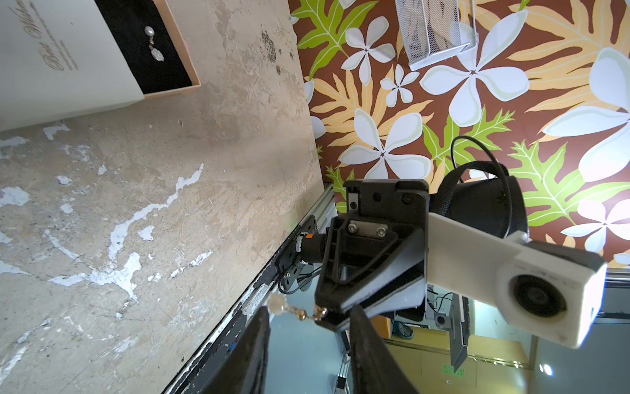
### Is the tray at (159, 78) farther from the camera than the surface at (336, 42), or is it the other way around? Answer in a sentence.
The surface at (336, 42) is the farther one.

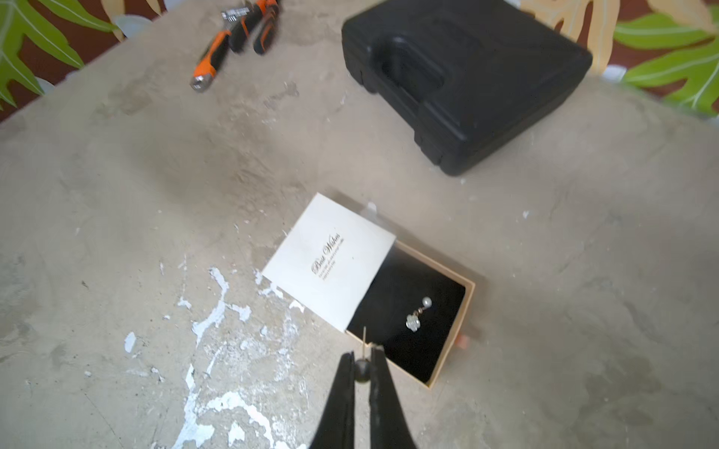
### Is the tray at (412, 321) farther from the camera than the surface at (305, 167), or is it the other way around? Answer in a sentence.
The surface at (305, 167) is the farther one.

